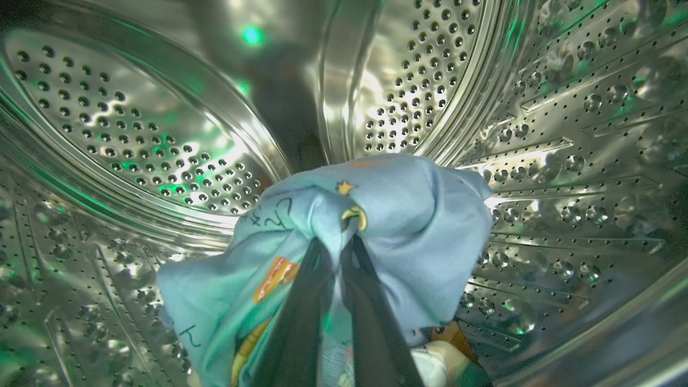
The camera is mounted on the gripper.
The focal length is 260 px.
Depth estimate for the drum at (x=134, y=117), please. 10.6 inches
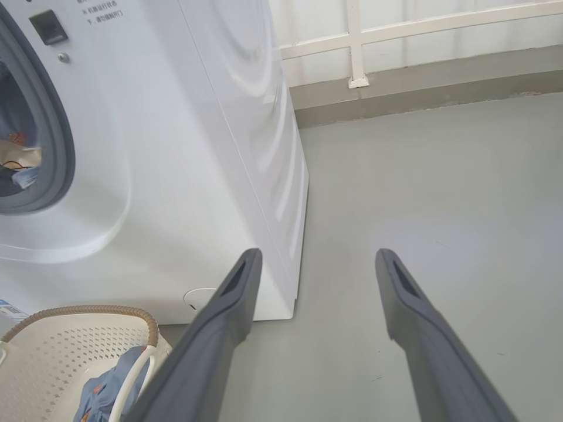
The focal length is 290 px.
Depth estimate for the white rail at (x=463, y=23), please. 30.5 inches
